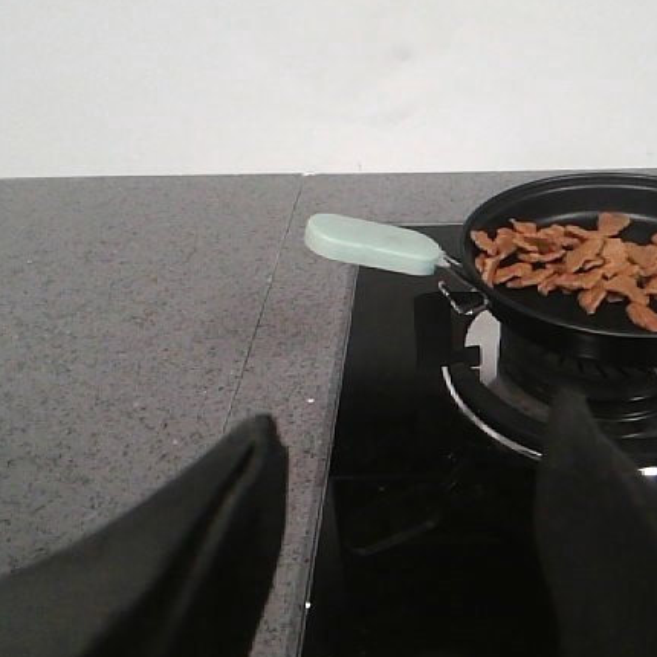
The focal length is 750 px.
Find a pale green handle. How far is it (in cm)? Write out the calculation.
Location: (339, 237)
Edge pixels: (306, 231), (440, 258)
Size in pixels = √((440 − 306)² + (258 − 231)²) = 137 px
Actual size ≈ 6.4 cm
Depth = focal length × actual size ÷ size in pixels = 750 × 6.4 ÷ 137 = 35.0 cm
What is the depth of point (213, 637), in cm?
8.7
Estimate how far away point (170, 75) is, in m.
0.621
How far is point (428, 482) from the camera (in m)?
0.371
